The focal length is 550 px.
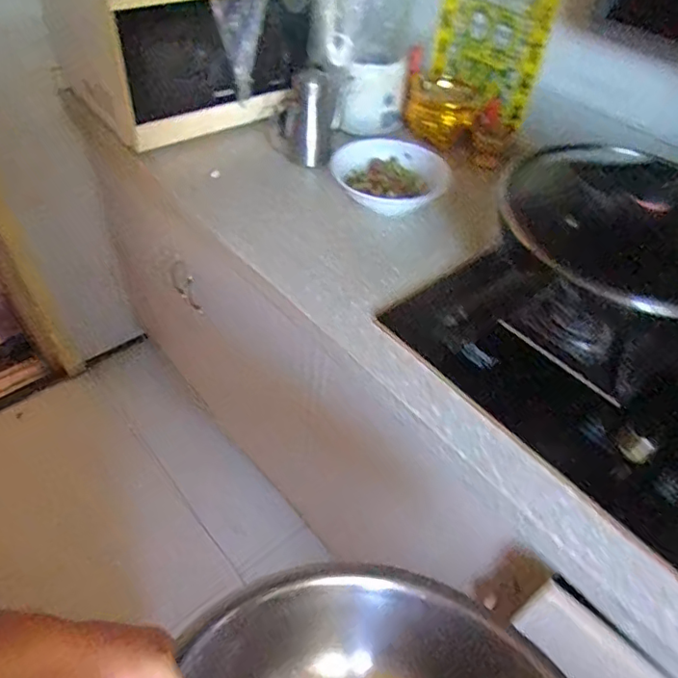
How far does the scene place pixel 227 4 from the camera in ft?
2.901

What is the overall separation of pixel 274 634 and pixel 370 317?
404 mm

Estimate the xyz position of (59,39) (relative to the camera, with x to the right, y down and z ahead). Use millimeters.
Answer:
(-524, -560, 1023)

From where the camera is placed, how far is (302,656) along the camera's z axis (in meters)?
0.495

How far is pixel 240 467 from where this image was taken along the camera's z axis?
1.706 meters

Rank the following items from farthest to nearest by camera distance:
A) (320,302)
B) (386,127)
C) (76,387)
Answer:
1. (76,387)
2. (386,127)
3. (320,302)

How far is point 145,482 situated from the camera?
5.467 ft

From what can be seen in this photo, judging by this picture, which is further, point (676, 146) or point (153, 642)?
point (676, 146)

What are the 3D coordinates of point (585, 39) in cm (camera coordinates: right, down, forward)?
(39.6, -48.1, 87.9)

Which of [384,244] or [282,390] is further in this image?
[282,390]

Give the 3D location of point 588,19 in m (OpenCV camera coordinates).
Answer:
(0.393, -0.501, 0.858)

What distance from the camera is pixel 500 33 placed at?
3.216 ft

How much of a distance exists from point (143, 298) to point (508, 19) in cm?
113.4

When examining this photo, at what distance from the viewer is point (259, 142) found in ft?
3.321

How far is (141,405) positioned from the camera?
1620 mm

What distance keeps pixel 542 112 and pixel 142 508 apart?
149.5 centimetres

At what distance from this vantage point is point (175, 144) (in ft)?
3.287

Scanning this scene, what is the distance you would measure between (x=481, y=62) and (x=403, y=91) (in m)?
0.153

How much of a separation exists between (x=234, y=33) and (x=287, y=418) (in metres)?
0.676

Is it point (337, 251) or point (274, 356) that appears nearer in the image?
point (337, 251)

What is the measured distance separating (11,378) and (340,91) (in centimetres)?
122.5

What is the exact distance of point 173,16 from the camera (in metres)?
0.859

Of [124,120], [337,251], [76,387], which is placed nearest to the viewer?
[337,251]
